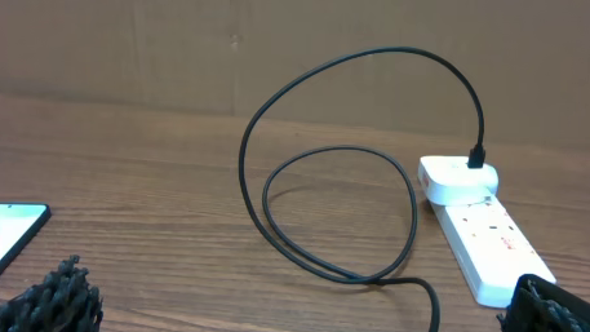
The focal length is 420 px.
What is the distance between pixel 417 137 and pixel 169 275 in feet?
1.287

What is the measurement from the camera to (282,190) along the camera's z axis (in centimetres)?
46.2

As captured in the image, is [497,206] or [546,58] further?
[546,58]

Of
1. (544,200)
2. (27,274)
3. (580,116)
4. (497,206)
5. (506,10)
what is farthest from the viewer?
(580,116)

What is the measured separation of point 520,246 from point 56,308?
0.366m

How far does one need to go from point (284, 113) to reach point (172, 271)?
13.10 inches

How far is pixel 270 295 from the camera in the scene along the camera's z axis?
33.4cm

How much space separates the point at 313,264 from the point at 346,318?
0.061m

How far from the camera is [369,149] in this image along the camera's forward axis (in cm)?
53.4

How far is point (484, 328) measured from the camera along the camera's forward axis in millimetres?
310

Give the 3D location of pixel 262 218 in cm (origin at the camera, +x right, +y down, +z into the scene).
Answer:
(-3.1, 5.1, 41.7)

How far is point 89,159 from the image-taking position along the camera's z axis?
50.7 centimetres

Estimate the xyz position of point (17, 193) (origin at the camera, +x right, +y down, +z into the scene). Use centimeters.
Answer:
(-28.8, 2.8, 44.5)

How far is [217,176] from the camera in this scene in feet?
1.583

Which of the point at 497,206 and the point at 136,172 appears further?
the point at 136,172

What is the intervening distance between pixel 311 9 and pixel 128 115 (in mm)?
310

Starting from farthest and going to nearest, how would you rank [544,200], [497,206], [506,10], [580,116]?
[580,116], [506,10], [544,200], [497,206]

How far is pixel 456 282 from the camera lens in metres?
0.348

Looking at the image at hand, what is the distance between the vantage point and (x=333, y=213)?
42.8cm

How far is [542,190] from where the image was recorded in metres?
0.482

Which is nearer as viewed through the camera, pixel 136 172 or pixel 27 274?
pixel 27 274

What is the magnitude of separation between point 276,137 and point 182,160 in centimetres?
13.1

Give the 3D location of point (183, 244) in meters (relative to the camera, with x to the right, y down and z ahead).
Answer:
(-0.099, 0.070, 0.383)
